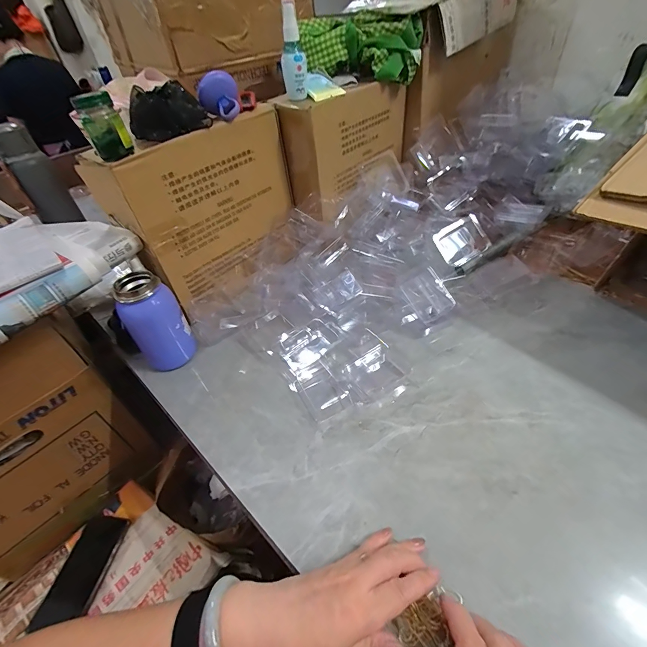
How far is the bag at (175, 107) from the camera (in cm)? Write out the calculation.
Endpoints: (129, 118), (211, 118)
Actual size ≈ 11.4 cm
Size in pixels = 211 - 129 = 82 px
Focal length ≈ 340 px
Depth = focal length · actual size / size in pixels = 340 · 11.4 / 82 = 47.3 cm
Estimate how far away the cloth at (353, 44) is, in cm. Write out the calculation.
Endpoints: (301, 44), (421, 49)
Actual size ≈ 21.4 cm
Size in pixels = √((421 - 301)² + (49 - 44)²) = 120 px
Depth = focal length · actual size / size in pixels = 340 · 21.4 / 120 = 60.6 cm
